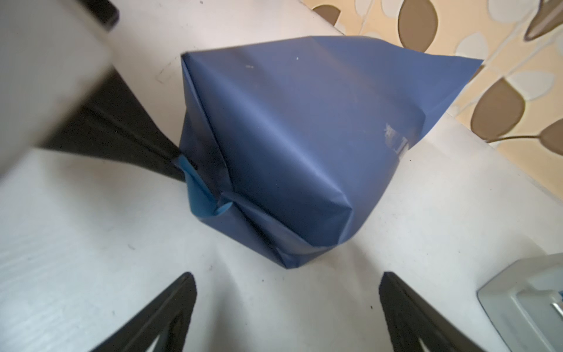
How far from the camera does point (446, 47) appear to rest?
388mm

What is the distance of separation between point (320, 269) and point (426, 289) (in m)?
0.092

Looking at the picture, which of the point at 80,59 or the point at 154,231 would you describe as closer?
the point at 80,59

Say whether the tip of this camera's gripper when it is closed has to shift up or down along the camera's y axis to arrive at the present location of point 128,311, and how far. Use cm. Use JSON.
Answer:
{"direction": "down", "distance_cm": 1.9}

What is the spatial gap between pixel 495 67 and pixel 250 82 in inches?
18.52

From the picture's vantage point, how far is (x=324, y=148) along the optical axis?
103mm

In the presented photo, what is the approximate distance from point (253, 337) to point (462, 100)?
516 mm

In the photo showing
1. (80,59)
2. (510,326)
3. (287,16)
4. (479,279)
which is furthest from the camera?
(287,16)

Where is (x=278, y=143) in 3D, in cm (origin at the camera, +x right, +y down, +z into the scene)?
(-0.5, -1.3, 10.1)

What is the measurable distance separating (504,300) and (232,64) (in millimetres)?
258

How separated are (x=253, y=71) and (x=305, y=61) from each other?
5.1 centimetres

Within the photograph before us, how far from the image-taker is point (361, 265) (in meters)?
0.156

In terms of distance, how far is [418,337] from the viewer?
0.243ft

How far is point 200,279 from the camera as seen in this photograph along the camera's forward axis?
0.399ft

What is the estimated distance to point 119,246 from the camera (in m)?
0.119

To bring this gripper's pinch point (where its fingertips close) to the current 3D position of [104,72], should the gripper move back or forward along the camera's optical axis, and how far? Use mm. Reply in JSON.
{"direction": "back", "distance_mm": 18}

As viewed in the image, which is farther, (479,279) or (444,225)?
(444,225)

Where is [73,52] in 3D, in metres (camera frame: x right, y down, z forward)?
(-0.074, -0.038, 0.067)

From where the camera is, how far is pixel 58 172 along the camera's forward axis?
132 millimetres

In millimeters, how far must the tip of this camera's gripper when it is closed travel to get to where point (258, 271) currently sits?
45

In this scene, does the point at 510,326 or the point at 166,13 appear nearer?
the point at 510,326

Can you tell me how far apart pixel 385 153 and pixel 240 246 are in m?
0.112

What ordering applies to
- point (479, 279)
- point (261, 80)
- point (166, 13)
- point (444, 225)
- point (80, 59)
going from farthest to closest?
1. point (166, 13)
2. point (444, 225)
3. point (479, 279)
4. point (261, 80)
5. point (80, 59)

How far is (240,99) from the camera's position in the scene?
107 mm

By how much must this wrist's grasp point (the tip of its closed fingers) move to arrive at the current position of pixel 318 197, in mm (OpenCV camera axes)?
(15, -38, 1)

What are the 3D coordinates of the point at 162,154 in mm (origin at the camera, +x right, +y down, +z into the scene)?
(-68, -8, 106)

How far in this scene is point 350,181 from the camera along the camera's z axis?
3.73 inches
